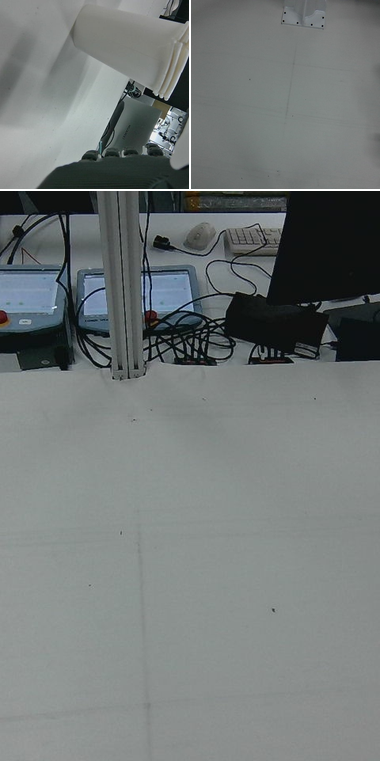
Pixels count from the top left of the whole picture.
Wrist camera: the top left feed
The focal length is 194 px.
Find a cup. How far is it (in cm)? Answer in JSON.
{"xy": [126, 45], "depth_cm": 18.2}
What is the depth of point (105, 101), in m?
0.437
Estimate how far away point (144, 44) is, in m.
0.175
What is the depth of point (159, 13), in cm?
54.7
